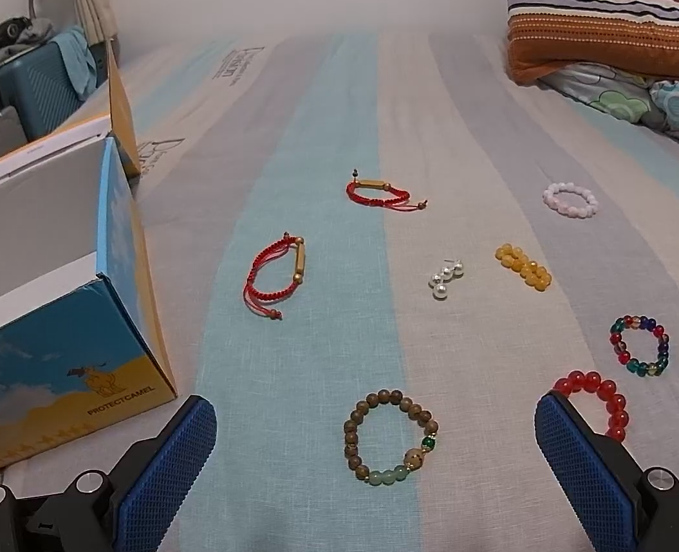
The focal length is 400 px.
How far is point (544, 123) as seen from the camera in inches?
24.42

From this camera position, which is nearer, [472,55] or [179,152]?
[179,152]

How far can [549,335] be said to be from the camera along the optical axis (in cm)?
27.1

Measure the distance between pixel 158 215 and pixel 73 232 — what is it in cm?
10.6

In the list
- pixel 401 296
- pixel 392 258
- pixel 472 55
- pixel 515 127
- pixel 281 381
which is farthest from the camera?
pixel 472 55

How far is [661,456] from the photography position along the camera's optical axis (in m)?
0.183

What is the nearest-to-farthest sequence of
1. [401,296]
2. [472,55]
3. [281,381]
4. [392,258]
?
[281,381], [401,296], [392,258], [472,55]

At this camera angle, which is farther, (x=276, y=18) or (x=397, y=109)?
(x=276, y=18)

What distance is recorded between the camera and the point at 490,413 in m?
0.231

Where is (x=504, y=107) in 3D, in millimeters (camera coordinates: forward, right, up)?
(672, 313, 332)

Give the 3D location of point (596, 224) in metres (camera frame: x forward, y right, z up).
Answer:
(0.372, 0.285, 0.061)

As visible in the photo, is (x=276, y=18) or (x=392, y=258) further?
(x=276, y=18)

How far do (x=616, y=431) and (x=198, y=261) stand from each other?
1.218ft

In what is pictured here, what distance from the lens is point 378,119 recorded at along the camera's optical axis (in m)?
0.616

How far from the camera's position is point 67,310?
0.564 feet

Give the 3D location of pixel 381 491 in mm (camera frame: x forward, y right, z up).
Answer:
(202, 22, -123)

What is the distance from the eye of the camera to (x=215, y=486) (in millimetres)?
208

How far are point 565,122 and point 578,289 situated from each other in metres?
0.507

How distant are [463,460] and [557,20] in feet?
3.034

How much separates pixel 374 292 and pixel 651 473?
0.260 meters

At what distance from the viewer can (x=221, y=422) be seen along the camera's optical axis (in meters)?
0.240

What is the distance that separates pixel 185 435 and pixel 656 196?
60.9 centimetres

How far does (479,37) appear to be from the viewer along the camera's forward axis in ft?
3.382
